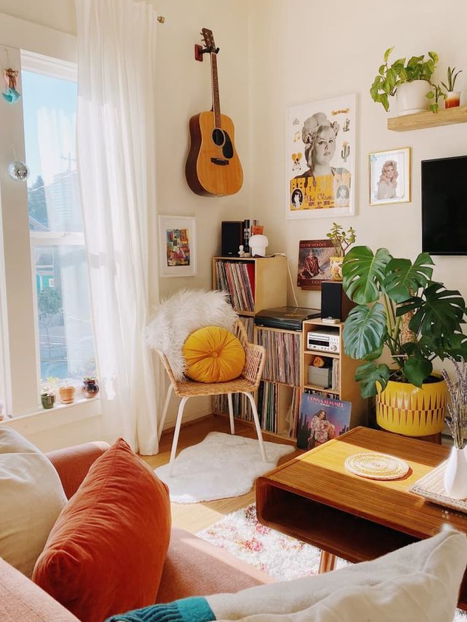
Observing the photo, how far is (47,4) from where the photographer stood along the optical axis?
2.82 meters

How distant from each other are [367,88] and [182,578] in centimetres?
311

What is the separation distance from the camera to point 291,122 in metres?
3.84

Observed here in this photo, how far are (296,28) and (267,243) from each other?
148cm

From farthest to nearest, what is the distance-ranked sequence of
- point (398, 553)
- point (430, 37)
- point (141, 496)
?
point (430, 37) → point (141, 496) → point (398, 553)

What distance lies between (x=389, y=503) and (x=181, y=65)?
117 inches

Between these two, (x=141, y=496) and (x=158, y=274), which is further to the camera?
(x=158, y=274)

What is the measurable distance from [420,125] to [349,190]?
64cm

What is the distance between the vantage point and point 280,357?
353 centimetres

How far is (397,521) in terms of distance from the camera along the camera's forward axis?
5.02ft

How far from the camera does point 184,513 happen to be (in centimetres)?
255

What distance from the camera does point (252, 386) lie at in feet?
10.1

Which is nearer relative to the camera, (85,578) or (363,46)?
(85,578)

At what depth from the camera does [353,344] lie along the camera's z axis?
9.83ft

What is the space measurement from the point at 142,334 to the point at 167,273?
20.7 inches

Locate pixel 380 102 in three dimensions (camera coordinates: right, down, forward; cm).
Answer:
(88, -125, 334)

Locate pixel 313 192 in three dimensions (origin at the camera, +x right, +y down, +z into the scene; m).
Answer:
(0.54, -0.80, 3.77)

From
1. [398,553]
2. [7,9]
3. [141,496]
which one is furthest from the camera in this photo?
[7,9]

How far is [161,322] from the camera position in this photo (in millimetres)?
3111

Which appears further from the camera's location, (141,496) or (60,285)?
(60,285)

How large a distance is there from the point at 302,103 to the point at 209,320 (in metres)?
1.66

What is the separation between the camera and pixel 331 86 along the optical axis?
11.9 ft

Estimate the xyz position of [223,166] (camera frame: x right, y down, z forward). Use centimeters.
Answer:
(-6, -96, 369)
